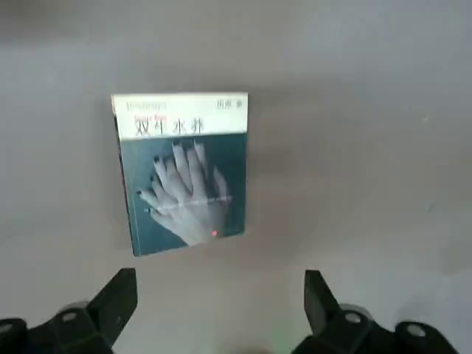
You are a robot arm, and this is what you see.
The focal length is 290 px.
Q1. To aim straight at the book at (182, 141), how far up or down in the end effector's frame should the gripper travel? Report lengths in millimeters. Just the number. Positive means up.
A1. +73

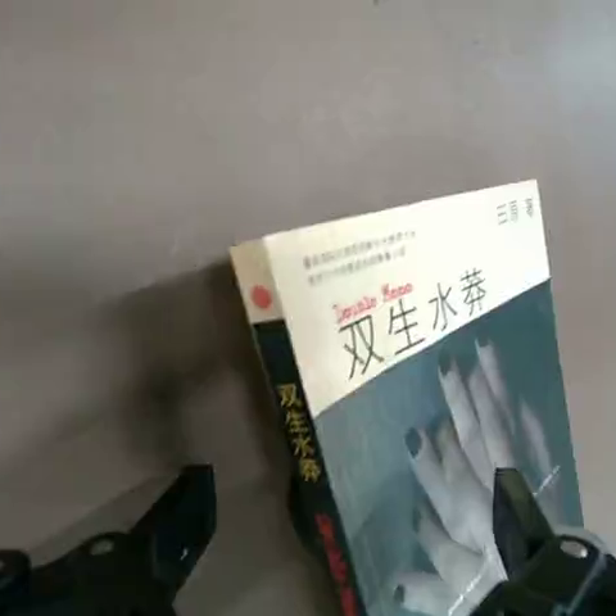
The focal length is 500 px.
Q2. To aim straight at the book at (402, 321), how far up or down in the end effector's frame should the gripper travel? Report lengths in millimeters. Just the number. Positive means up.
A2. +47

